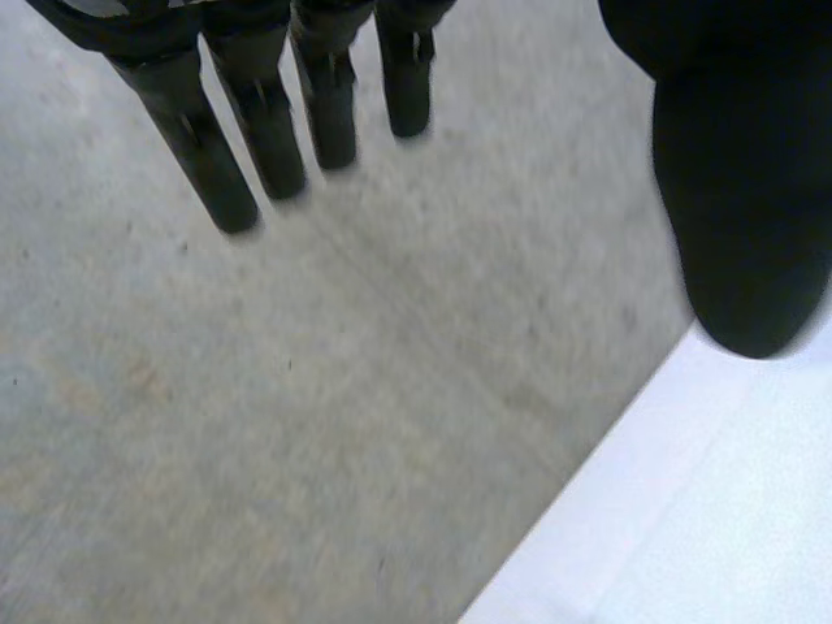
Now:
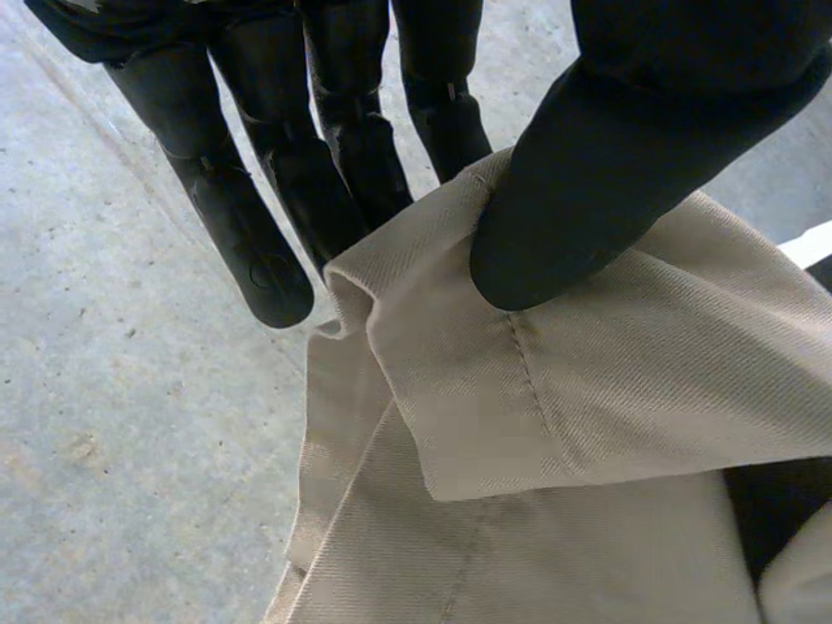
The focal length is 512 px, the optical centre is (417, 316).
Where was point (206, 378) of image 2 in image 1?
[268, 295]
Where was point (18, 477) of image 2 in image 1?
[78, 405]
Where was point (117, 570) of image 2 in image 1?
[191, 503]
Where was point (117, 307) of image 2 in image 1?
[165, 220]
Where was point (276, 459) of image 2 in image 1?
[351, 382]
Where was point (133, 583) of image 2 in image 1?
[209, 516]
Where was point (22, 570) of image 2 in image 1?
[93, 502]
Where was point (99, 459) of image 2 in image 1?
[161, 385]
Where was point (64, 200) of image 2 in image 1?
[99, 106]
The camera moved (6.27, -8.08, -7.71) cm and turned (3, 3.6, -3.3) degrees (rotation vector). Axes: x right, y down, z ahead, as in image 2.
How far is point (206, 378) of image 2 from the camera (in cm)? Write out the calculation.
Same point in image 1: (268, 295)
Lens distortion: small
Without the rotation = (268, 295) rotated by (-3, -3.6, 3.3) degrees = (233, 312)
Parallax in y = 312 - 378 = -66 px
Pixels from centre = 312 - 316 = -4 px
Depth = (focal length * move down - pixels from centre * move ahead) / parallax = (512 * (-8.08) - (-4) * (-7.71)) / (-66) = (-4136.96 - 30.84) / (-66) = -4167.8 / (-66) = 63.1 cm
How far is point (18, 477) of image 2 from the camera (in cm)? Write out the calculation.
Same point in image 1: (78, 405)
Lens distortion: small
Without the rotation = (78, 405) rotated by (-3, -3.6, 3.3) degrees = (20, 416)
Parallax in y = 416 - 477 = -61 px
Pixels from centre = 416 - 316 = 100 px
Depth = (focal length * move down - pixels from centre * move ahead) / parallax = (512 * (-8.08) - 100 * (-7.71)) / (-61) = (-4136.96 - (-771)) / (-61) = -3365.96 / (-61) = 55.2 cm
